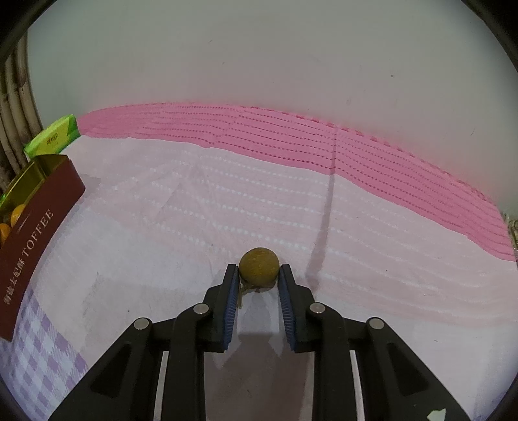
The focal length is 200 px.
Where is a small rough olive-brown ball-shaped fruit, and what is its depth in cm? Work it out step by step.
Location: (259, 263)
Edge pixels: (240, 261), (278, 273)
Size in the image = √((278 − 240)² + (273 − 261)²) = 40 px
Physical size ≈ 2.3 cm
Depth = focal length × physical size ÷ size in the image = 200 × 2.3 ÷ 40 = 11.5 cm
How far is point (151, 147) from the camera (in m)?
0.23
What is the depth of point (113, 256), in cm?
12.8
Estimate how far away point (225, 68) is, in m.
0.27
